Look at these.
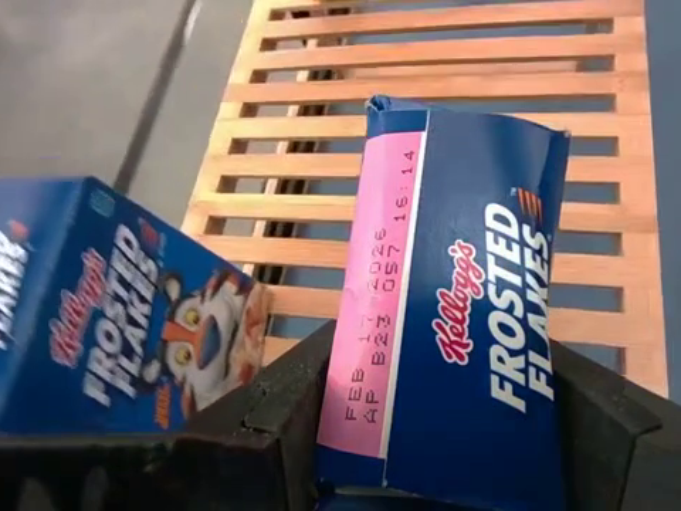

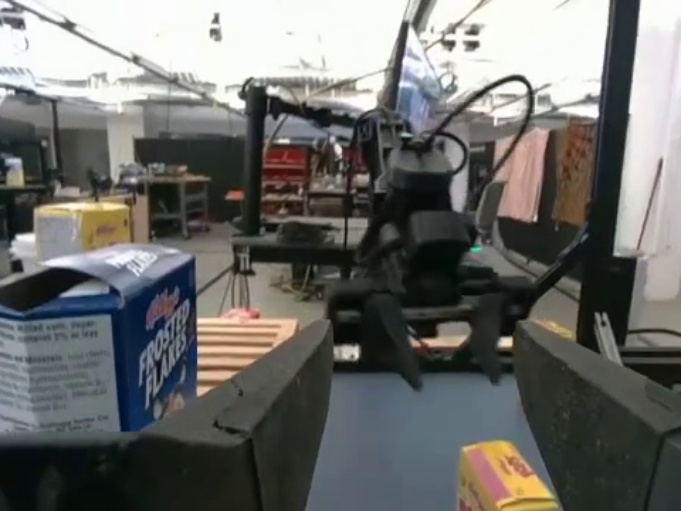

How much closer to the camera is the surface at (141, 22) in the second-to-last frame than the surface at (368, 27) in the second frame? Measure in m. 2.838 m
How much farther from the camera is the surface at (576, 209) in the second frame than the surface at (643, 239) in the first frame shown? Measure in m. 4.377 m
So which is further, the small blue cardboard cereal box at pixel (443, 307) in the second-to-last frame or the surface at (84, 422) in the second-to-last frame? the surface at (84, 422) in the second-to-last frame
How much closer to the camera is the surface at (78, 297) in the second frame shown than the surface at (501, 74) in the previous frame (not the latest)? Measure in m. 0.112 m
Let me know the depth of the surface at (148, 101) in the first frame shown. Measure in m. approx. 1.819 m
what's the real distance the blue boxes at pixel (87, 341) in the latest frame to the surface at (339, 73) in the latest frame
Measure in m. approx. 5.364 m
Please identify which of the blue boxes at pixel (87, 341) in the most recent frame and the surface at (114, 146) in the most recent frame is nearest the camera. the blue boxes at pixel (87, 341) in the most recent frame
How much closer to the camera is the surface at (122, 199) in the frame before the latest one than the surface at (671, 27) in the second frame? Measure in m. 3.306 m
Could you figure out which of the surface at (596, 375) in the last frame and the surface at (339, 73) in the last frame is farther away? the surface at (339, 73) in the last frame
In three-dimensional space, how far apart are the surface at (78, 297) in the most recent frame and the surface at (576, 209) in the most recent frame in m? approx. 5.135 m
